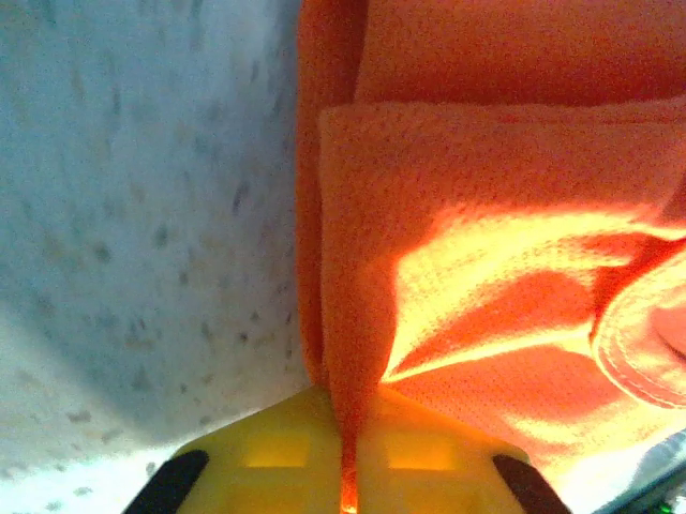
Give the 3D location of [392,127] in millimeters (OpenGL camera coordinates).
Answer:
(8, 20, -66)

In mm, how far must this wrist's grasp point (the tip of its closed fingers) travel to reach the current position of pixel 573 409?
68

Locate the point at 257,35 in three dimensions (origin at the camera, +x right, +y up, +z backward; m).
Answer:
(-0.012, 0.031, -0.059)

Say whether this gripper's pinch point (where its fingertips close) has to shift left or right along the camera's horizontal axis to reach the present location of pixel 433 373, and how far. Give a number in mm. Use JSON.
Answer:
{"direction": "right", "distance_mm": 21}

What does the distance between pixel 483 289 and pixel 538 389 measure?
4.2 cm

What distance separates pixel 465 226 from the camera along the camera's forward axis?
74 millimetres

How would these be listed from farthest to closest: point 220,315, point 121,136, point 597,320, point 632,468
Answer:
point 632,468 > point 597,320 > point 220,315 > point 121,136

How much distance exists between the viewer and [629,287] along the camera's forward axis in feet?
0.31

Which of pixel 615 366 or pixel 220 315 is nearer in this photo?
pixel 220 315

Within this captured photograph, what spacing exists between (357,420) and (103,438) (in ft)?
0.16

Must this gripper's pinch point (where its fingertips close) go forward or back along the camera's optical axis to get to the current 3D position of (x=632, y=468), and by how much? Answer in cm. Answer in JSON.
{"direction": "forward", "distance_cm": 21.9}

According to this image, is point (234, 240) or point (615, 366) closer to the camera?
point (234, 240)

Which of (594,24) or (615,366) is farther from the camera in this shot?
(615,366)

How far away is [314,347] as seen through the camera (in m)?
0.09

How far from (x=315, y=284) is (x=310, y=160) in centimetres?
2.4

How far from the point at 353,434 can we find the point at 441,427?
16 millimetres

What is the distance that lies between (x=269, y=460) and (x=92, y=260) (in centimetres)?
4.3

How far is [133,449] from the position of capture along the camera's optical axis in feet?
0.27

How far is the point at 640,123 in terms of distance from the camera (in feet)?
0.27

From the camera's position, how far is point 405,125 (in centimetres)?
6.7

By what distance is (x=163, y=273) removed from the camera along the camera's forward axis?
0.07m

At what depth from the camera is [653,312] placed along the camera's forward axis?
0.342 ft

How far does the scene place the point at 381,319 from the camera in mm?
78

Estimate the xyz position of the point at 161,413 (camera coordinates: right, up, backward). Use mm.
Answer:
(-36, -31, -82)

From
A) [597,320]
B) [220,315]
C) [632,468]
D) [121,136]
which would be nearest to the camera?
[121,136]

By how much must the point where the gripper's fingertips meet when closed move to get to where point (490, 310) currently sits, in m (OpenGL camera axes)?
(0.032, 0.022, 0.000)

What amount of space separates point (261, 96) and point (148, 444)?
2.80 inches
